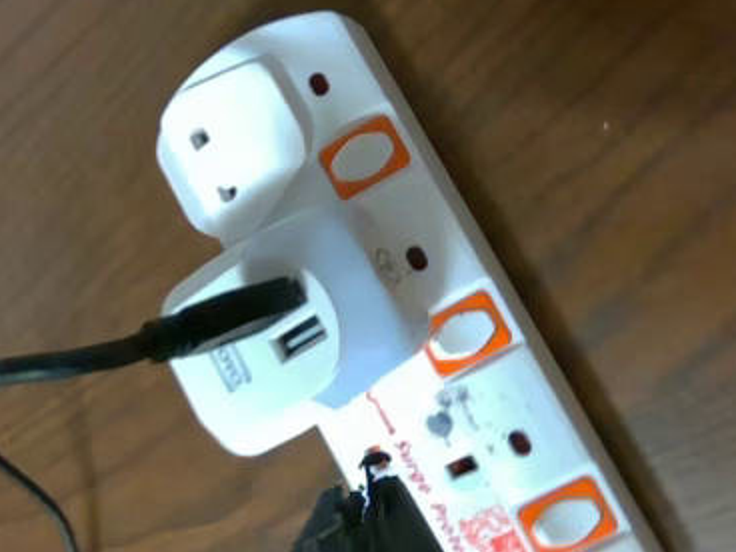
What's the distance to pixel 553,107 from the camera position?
The distance between the lens and pixel 553,107 is 0.181 m.
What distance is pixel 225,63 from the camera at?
In camera coordinates, pixel 225,63 has a depth of 0.191 m.
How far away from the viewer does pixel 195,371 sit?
The camera is separated from pixel 195,371 by 0.168 m.
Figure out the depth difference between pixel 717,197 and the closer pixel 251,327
Along the optical axis, pixel 717,197 is offset behind pixel 251,327 by 0.026 m.
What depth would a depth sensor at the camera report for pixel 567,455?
Pixel 567,455 appears at a camera distance of 0.169 m.
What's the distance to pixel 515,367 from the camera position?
Pixel 515,367 is at a depth of 0.171 m.
